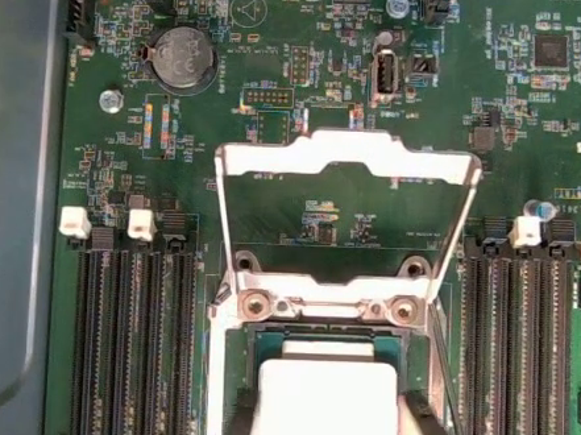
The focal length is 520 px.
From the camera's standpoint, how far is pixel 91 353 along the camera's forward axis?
16.9 cm

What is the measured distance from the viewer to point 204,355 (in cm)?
17.0

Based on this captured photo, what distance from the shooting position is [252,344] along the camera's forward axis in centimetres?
16.6

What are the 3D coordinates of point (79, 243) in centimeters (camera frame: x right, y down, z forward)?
(-6.3, 0.8, 15.8)

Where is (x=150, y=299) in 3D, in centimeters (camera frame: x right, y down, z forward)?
(-4.5, 2.6, 16.9)

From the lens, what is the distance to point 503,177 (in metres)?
0.17

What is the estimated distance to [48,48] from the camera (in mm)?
166

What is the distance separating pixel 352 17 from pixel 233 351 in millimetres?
116

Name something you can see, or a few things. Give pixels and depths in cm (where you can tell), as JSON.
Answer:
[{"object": "coin battery", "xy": [183, 59], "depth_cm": 16.6}, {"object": "cpu cover", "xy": [340, 150]}]

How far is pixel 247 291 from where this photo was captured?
0.16m

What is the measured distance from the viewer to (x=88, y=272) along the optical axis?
0.17 meters

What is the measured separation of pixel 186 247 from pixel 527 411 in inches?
4.72

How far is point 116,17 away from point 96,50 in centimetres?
1.3

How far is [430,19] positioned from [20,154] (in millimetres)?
134

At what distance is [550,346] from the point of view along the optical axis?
0.539ft
